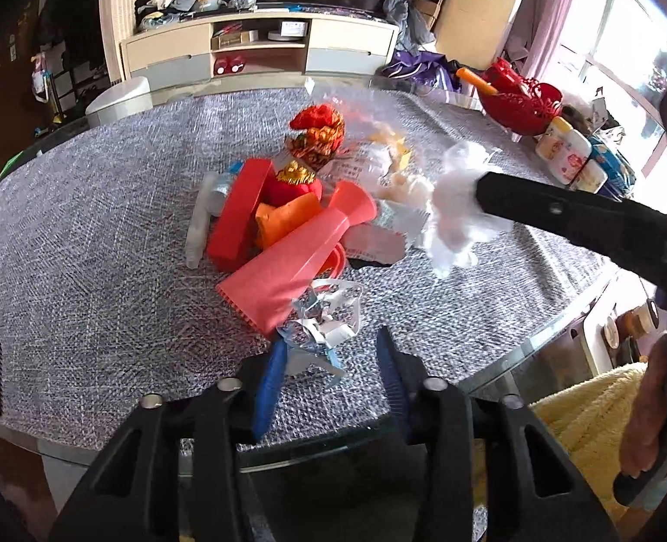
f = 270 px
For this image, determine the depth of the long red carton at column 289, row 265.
Roughly 11.8 cm from the viewpoint.
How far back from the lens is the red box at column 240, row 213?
Somewhere near 14.6 cm.
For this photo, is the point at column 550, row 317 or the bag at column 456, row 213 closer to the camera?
The bag at column 456, row 213, it seems.
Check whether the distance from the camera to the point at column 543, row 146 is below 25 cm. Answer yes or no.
no
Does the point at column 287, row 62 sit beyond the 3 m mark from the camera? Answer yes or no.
no
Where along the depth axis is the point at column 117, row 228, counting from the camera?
It's roughly 15.4 cm from the lens.
